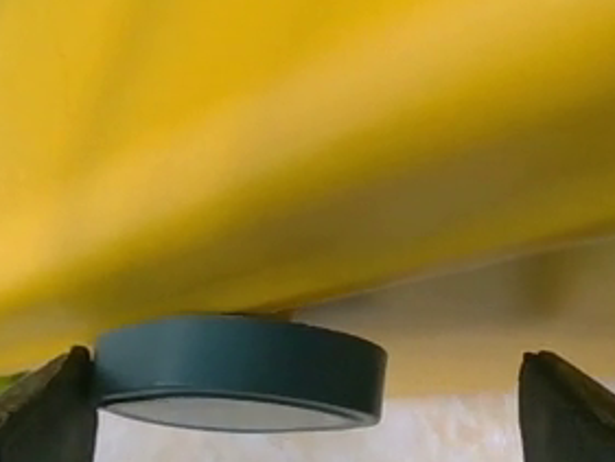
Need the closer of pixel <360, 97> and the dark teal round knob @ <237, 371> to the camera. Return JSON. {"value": "pixel <360, 97>"}
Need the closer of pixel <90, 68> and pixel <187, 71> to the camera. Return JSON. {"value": "pixel <187, 71>"}
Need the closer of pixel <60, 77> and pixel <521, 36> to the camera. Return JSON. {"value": "pixel <521, 36>"}
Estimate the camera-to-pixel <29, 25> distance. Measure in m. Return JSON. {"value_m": 0.141}
